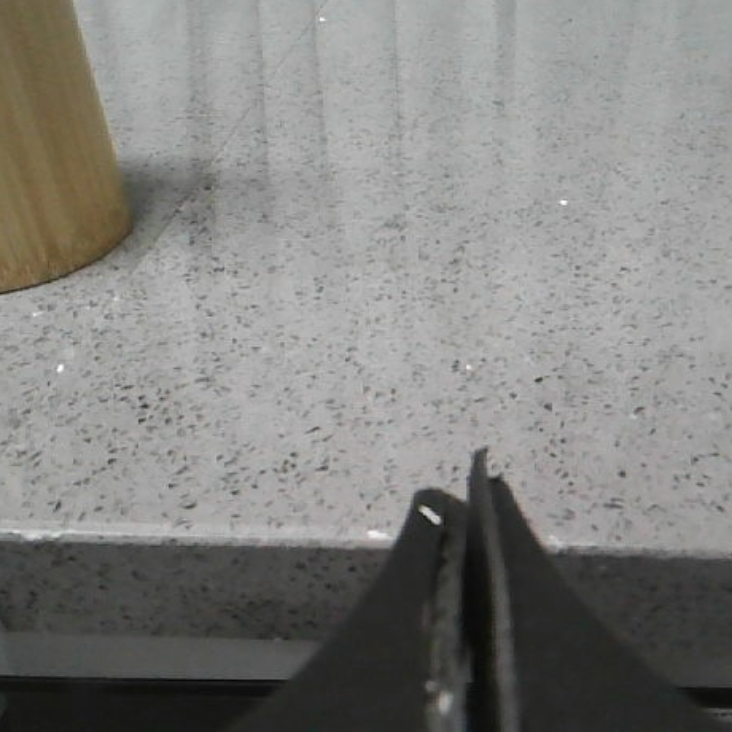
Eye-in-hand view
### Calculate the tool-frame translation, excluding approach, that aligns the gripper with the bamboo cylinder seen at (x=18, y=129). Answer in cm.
Move the gripper 13 centimeters left and 4 centimeters up.

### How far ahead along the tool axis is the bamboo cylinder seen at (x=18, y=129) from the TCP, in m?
That'd be 0.14 meters.

